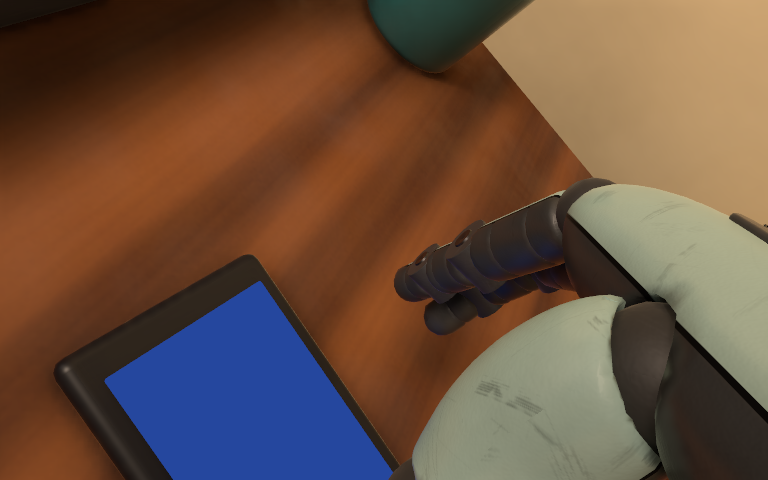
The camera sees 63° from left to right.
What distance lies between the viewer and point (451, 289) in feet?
0.533

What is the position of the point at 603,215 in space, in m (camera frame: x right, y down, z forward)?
(0.035, -0.004, 0.099)

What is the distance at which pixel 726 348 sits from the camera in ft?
0.209

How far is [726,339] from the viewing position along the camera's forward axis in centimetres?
6.4

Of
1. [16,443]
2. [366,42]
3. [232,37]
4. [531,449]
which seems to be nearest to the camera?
[531,449]

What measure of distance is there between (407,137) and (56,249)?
0.172m

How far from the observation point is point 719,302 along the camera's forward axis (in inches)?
2.70

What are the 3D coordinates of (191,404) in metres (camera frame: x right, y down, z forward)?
(-0.050, 0.042, 0.161)

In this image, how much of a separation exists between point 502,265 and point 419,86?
0.205m

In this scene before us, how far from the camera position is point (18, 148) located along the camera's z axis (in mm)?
170

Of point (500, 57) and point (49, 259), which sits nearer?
point (49, 259)

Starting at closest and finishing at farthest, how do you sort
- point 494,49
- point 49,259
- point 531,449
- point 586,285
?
point 531,449 < point 586,285 < point 49,259 < point 494,49

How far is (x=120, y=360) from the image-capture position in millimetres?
155

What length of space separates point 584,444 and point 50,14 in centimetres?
20.0

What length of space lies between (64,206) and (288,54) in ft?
0.412

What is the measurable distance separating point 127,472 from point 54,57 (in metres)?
0.124

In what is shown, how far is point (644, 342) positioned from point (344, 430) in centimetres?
13.2

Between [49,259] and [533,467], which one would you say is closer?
[533,467]

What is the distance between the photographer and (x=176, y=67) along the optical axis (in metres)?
0.220

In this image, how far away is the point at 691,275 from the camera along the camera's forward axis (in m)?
0.075

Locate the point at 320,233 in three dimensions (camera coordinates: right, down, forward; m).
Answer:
(-0.024, -0.002, 0.232)

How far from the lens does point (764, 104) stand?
593 mm

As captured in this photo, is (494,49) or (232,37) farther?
(494,49)
